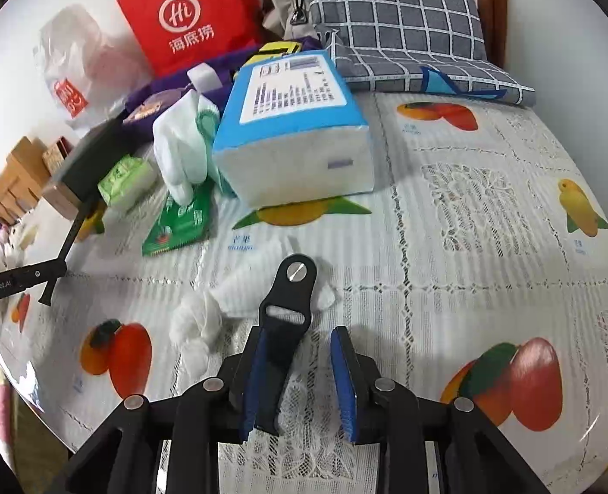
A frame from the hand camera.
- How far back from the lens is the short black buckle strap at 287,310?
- 13.0 centimetres.
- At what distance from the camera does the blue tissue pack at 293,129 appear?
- 13.1 centimetres.
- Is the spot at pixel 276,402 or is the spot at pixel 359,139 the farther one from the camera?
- The spot at pixel 359,139.
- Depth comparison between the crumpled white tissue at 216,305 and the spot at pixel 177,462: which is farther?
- The crumpled white tissue at 216,305.
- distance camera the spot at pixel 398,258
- 14.0 centimetres.
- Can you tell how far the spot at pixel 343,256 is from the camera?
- 14.7 centimetres.
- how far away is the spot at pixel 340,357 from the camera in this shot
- 9.5 centimetres.
